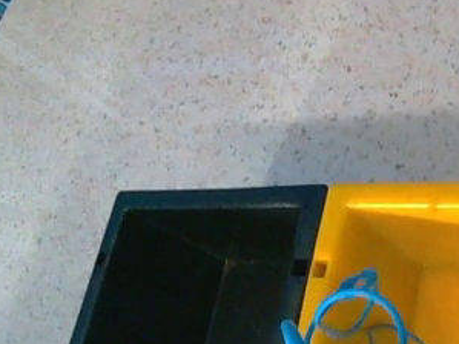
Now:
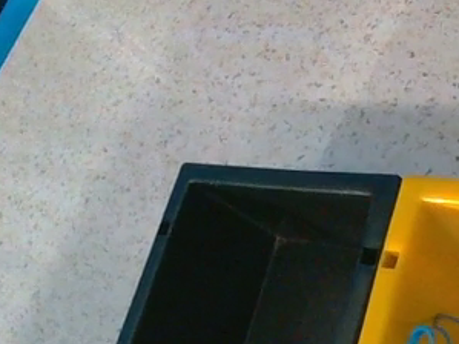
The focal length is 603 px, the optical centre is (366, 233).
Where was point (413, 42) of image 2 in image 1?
[349, 56]
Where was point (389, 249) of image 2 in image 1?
[318, 258]
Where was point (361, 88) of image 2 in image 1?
[301, 106]
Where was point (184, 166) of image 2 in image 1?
[120, 194]
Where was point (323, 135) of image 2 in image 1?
[266, 156]
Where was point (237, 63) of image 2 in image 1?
[181, 92]
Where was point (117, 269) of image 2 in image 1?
[71, 307]
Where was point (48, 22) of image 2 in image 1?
out of view
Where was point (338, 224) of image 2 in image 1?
[279, 241]
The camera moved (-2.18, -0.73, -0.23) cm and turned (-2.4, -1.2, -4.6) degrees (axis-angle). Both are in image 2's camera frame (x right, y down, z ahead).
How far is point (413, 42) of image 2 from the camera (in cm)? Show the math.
In image 1: (349, 56)
Lens distortion: small
Corrected for the turn = (349, 56) rotated by (2.4, 1.2, 4.6) degrees = (377, 28)
Parallax in x = 377 − 413 = -36 px
Pixels from centre = 377 − 366 = 11 px
Depth = (focal length × move right − pixels from centre × move ahead) / parallax = (603 × (-2.18) − 11 × (-0.23)) / (-36) = (-1314.54 − (-2.53)) / (-36) = -1312.01 / (-36) = 36.4 cm
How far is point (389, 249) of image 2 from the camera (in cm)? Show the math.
In image 1: (318, 258)
Lens distortion: small
Corrected for the turn = (318, 258) rotated by (2.4, 1.2, 4.6) degrees = (330, 229)
Parallax in x = 330 − 389 = -59 px
Pixels from centre = 330 − 366 = -36 px
Depth = (focal length × move right − pixels from centre × move ahead) / parallax = (603 × (-2.18) − (-36) × (-0.23)) / (-59) = (-1314.54 − 8.28) / (-59) = -1322.82 / (-59) = 22.4 cm
